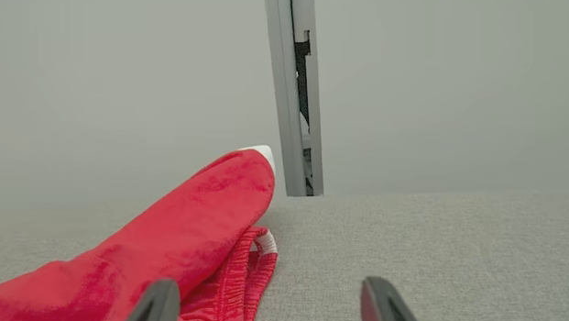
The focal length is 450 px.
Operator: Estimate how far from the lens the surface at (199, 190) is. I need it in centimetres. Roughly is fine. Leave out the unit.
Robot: 36
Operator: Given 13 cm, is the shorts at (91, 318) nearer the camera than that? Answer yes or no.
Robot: no
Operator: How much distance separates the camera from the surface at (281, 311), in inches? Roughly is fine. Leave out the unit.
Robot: 11
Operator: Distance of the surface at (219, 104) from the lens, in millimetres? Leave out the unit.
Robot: 746
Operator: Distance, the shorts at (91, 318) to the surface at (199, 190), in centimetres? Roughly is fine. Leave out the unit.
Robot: 13
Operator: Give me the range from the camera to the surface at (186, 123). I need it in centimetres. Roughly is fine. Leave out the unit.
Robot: 76
